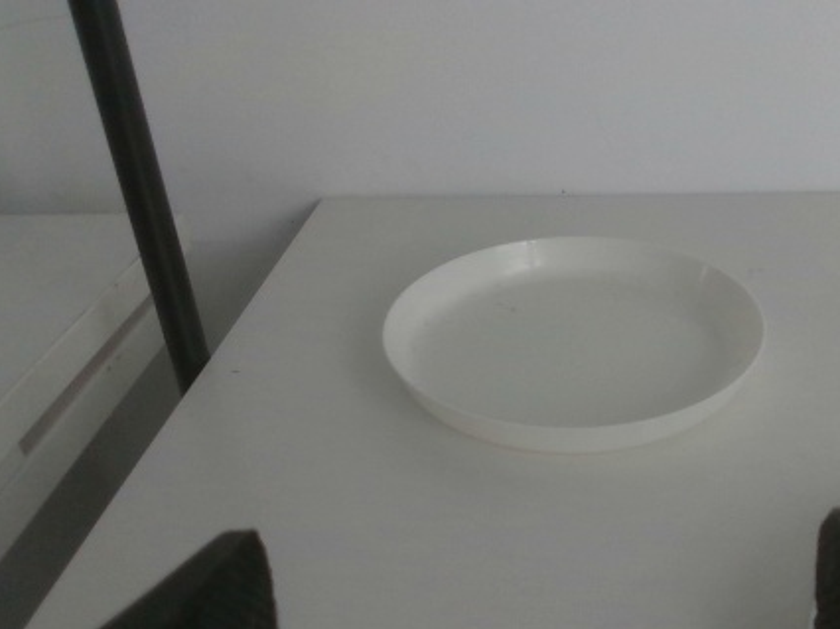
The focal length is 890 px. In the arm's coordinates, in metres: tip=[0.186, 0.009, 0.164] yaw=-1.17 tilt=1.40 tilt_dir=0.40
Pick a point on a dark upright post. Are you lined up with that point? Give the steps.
Dark upright post: pixel (142, 188)
Where the gripper would land if it went straight down: below the picture
Gap right in the picture: about -0.184 m
Gap up in the picture: about 0.321 m
Picture right, in the arm's axes = (cos(yaw), sin(yaw)) = (cos(-1.17), sin(-1.17)) = (0.390, -0.921)
Picture up, in the arm's axes = (-sin(yaw), cos(yaw)) = (0.921, 0.390)
Move = gap right * picture right + gap up * picture up = -0.184 * (0.390, -0.921) + 0.321 * (0.921, 0.390) = (0.224, 0.295) m
Target = tip + move = (0.186, 0.009) + (0.224, 0.295) = (0.410, 0.304) m
Distance to move = sqrt(0.224^2 + 0.295^2) = 0.370 m
Lined up (within 0.02 m)? 0.370 >= 0.02, so no
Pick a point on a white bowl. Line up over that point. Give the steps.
White bowl: pixel (574, 340)
Where the gripper would land if it went straight down: below the picture
Gap right in the picture: about 0.024 m
Gap up in the picture: about 0.325 m
Picture right, in the arm's axes = (cos(yaw), sin(yaw)) = (cos(-1.17), sin(-1.17)) = (0.390, -0.921)
Picture up, in the arm's axes = (-sin(yaw), cos(yaw)) = (0.921, 0.390)
Move = gap right * picture right + gap up * picture up = 0.024 * (0.390, -0.921) + 0.325 * (0.921, 0.390) = (0.309, 0.105) m
Target = tip + move = (0.186, 0.009) + (0.309, 0.105) = (0.495, 0.114) m
Distance to move = sqrt(0.309^2 + 0.105^2) = 0.326 m
Lined up already (within 0.02 m)? 0.326 >= 0.02, so no
